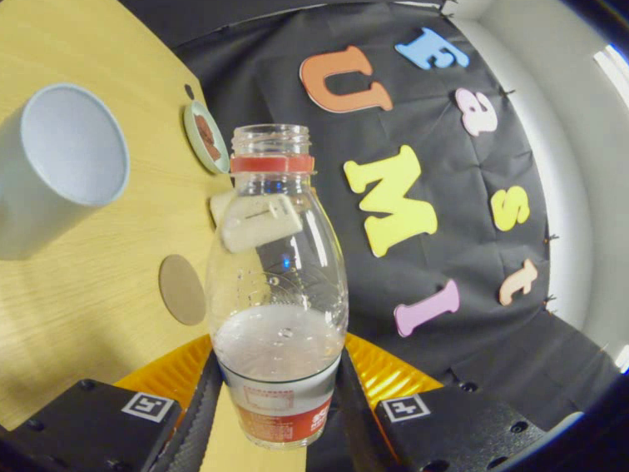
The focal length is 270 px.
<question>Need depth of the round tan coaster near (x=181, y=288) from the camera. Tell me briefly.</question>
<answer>Around 35.1 centimeters.</answer>
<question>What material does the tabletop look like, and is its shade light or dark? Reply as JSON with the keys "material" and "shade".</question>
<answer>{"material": "wood", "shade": "light"}</answer>
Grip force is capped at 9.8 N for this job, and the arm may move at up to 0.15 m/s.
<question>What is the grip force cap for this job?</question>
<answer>9.8 N</answer>
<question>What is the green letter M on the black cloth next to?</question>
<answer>The letter M is yellow, not green, and it is between the letters U and I.</answer>
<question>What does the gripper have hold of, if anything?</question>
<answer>It is holding a clear bottle with some liquid in it.</answer>
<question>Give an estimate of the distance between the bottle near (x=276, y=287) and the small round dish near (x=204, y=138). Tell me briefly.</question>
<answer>About 63.3 centimeters, straight-line.</answer>
